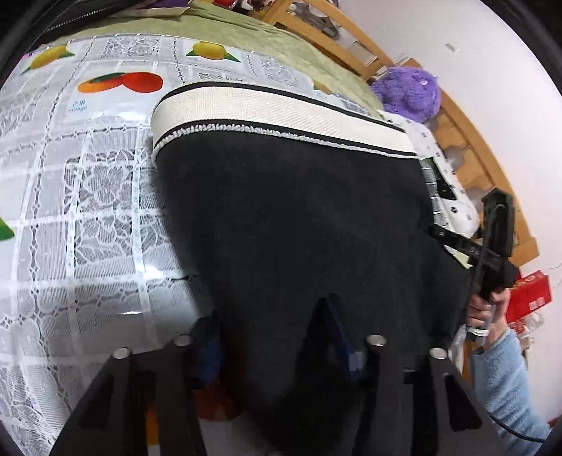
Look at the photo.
> distance from camera to the spot at pixel [285, 286]? Round it.
About 11 centimeters.
> Do you have the purple plush toy in sight? True or false?
True
> I'd like the distance from the camera to the spot at pixel [248, 110]. Round it.
12 centimeters, roughly.
